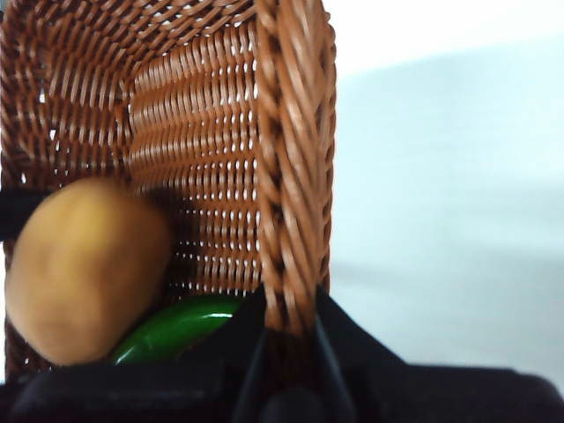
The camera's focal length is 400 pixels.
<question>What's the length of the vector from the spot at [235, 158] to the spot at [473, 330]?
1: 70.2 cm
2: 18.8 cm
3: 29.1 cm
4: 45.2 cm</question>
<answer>2</answer>
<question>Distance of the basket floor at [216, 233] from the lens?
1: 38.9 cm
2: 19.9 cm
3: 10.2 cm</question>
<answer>2</answer>
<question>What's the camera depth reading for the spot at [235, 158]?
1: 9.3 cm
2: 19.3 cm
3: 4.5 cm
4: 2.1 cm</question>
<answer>2</answer>
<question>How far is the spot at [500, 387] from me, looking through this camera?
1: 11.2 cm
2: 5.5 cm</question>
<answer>2</answer>
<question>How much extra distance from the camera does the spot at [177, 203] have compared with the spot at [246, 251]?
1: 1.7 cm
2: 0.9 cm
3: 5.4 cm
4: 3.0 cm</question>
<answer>4</answer>
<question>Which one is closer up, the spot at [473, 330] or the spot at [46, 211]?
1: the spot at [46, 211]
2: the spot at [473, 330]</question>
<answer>1</answer>
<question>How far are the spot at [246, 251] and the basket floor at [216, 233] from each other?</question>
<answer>2.2 cm.</answer>
